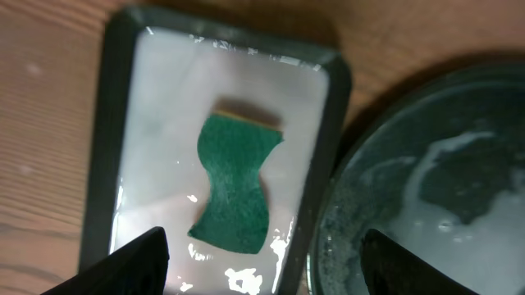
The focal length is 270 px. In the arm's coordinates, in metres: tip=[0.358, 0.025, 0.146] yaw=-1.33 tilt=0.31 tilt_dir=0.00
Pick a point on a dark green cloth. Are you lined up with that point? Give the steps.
Dark green cloth: pixel (235, 144)
Spot straight below the gripper: (251, 164)
Error right in the image ≈ -0.013 m
Error up in the image ≈ 0.017 m
Image right, in the arm's axes = (cos(yaw), sin(yaw)) = (cos(-1.33), sin(-1.33)) = (0.238, -0.971)
Image up, in the arm's axes = (-sin(yaw), cos(yaw)) = (0.971, 0.238)
Move = error right × image right + error up × image up = -0.013 × (0.238, -0.971) + 0.017 × (0.971, 0.238) = (0.013, 0.017) m
New position = tip + move = (0.358, 0.025) + (0.013, 0.017) = (0.371, 0.042) m
Distance to move = √(0.013² + 0.017²) = 0.021 m
Lined up (within 0.02 m)? 0.021 ≥ 0.02, so no
